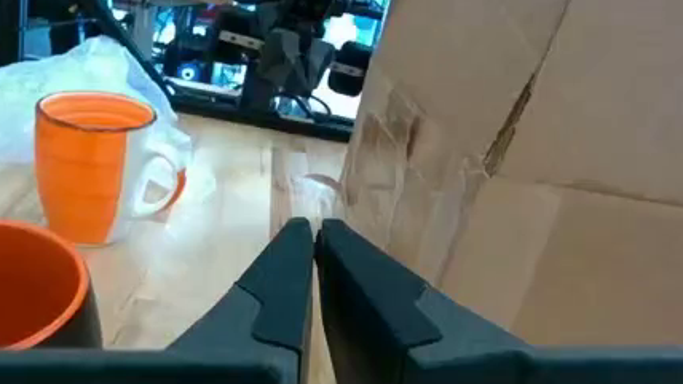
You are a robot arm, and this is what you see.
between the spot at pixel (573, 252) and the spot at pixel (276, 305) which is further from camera The spot at pixel (573, 252)
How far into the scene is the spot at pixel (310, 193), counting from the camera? 55.7 centimeters
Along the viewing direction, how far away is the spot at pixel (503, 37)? 23.9 centimeters
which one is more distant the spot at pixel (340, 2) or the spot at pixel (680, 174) The spot at pixel (340, 2)
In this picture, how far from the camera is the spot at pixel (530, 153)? 22.4 centimeters
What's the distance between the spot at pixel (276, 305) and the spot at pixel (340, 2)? 51.9 centimeters
